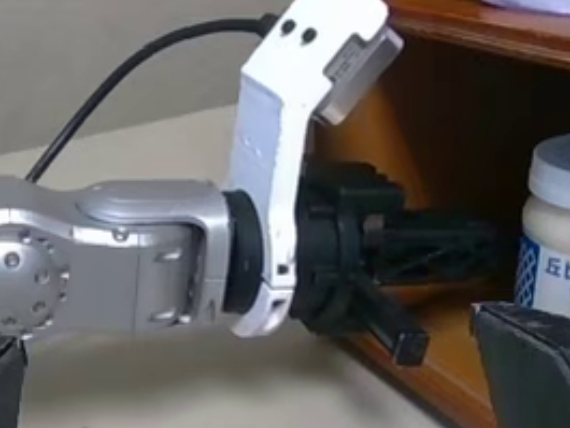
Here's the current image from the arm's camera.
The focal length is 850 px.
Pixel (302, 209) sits 31.6 cm from the camera.
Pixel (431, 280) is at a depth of 35.3 cm.
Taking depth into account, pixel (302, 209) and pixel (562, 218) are 9.5 cm apart.
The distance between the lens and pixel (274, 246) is 29.8 cm.
